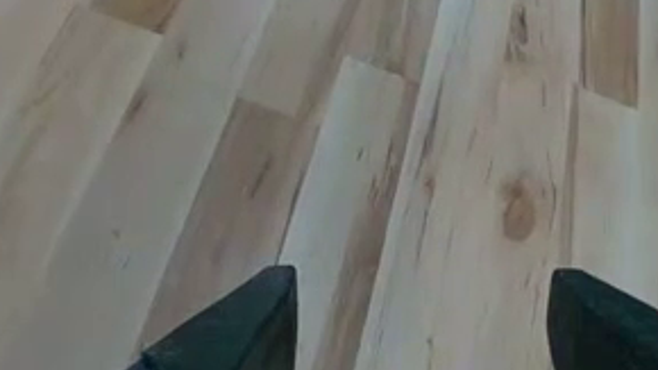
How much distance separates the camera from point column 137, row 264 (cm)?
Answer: Its depth is about 31.2 cm.
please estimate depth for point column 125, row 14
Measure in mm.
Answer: The depth is 369 mm.
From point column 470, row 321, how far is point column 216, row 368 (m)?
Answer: Close to 0.281 m.
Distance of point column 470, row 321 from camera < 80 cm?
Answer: yes
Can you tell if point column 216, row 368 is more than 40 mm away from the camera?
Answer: yes
